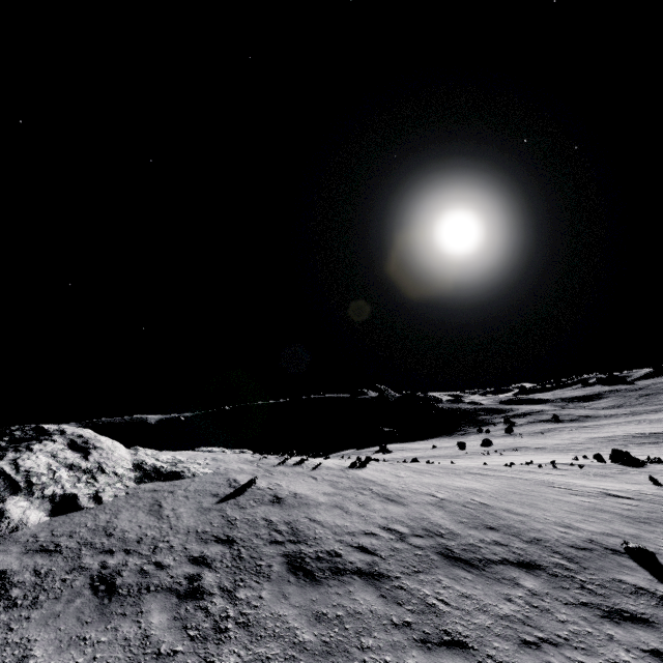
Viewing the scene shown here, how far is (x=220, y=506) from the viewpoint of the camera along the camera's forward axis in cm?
1127

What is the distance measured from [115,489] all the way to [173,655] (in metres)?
8.35

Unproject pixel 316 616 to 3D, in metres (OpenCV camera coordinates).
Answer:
(-0.29, 5.54, 6.43)

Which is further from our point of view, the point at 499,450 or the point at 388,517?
the point at 499,450

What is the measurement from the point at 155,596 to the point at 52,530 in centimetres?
475

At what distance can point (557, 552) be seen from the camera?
30.9 ft

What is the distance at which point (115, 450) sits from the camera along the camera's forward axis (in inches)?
551

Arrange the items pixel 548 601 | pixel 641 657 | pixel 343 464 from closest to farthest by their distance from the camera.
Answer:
pixel 641 657
pixel 548 601
pixel 343 464

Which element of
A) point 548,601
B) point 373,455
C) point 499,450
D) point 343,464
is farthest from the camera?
point 373,455

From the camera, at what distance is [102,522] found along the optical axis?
384 inches

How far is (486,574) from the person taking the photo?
26.8 ft

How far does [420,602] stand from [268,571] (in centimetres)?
344

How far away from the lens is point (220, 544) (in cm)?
888

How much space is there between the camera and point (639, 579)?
824 centimetres

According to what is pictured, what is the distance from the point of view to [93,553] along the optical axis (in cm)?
816

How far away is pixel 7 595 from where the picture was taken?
6605 millimetres

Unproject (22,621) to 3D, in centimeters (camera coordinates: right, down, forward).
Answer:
(-556, 521, 596)

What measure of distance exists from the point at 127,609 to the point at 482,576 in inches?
307

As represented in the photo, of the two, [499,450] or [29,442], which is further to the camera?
[499,450]

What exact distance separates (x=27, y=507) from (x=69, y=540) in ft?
7.46

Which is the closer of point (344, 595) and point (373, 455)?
point (344, 595)

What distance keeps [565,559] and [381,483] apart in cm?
729

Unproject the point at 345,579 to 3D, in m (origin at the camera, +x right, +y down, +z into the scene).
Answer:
(0.32, 5.70, 7.62)
